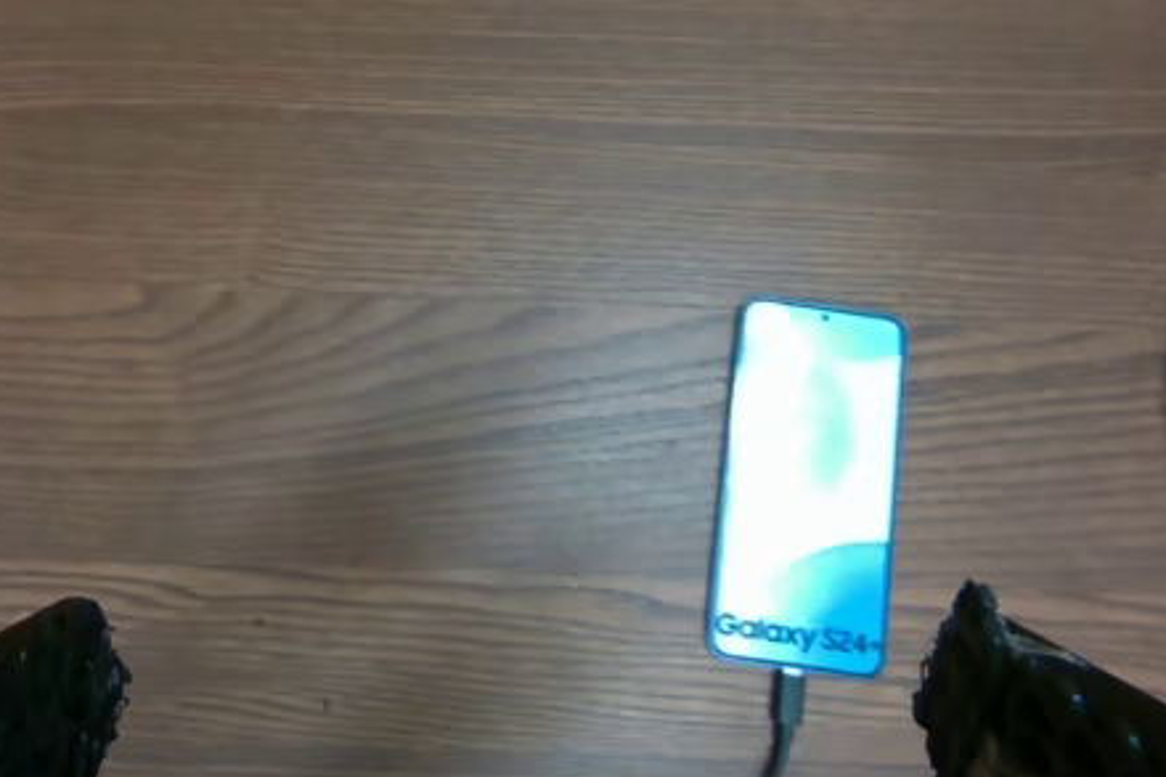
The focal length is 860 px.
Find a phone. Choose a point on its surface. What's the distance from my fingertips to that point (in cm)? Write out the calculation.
Where the fingertips would meet: pixel (528, 650), depth ≈ 9.5 cm
Phone: pixel (804, 544), depth ≈ 37.2 cm
Ahead = object depth - fingertip depth = 37.2 - 9.5 = 27.7 cm
Right of the fingertips ≈ 11.6 cm
Down from the fingertips ≈ 5.2 cm
Total distance = √(ahead² + right² + down²) = √(27.7² + 11.6² + 5.2²) = 30.5 cm
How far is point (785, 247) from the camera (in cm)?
40.6
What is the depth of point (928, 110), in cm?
42.2
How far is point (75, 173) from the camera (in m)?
0.401
